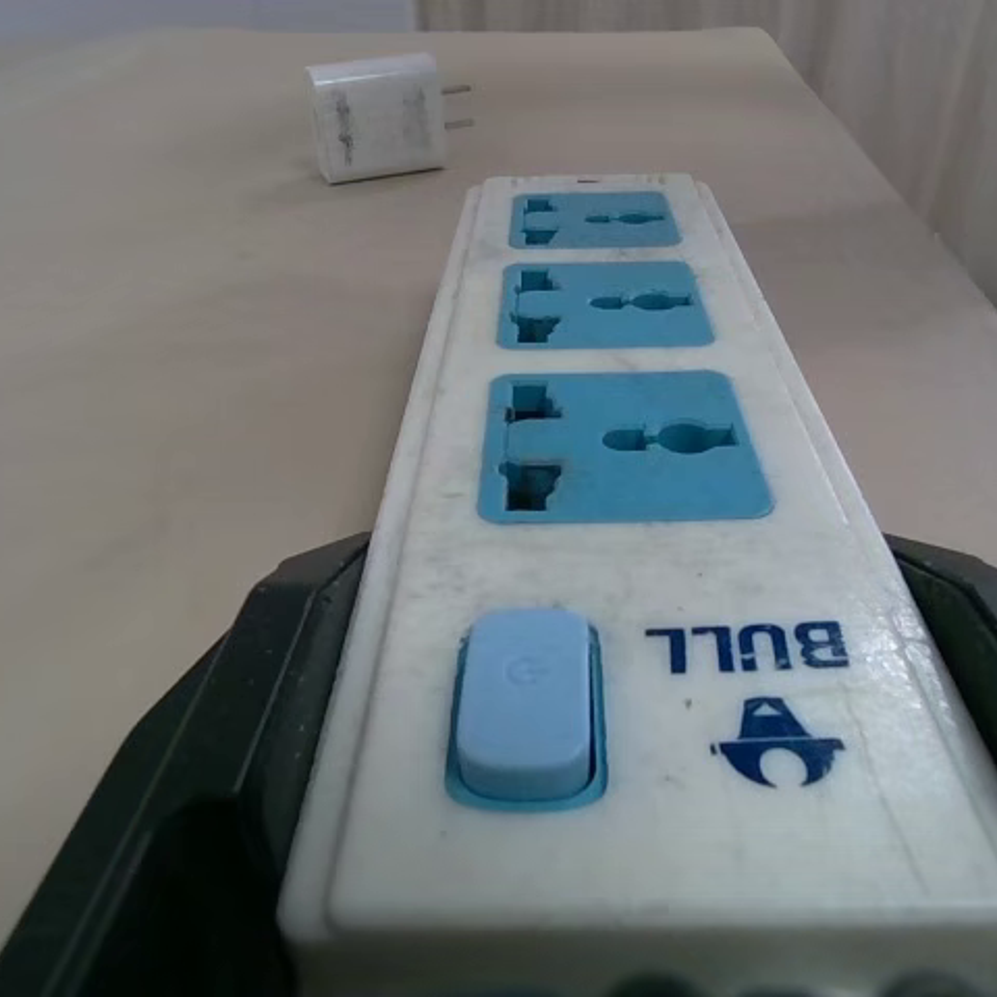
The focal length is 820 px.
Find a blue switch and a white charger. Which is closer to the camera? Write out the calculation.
Blue switch: at (524, 721), depth ≈ 6.6 cm
White charger: at (381, 123), depth ≈ 27.3 cm
Depths: 6.6 < 27.3
Answer: blue switch
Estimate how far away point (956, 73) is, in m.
1.07
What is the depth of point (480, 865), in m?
0.06
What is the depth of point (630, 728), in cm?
6.9
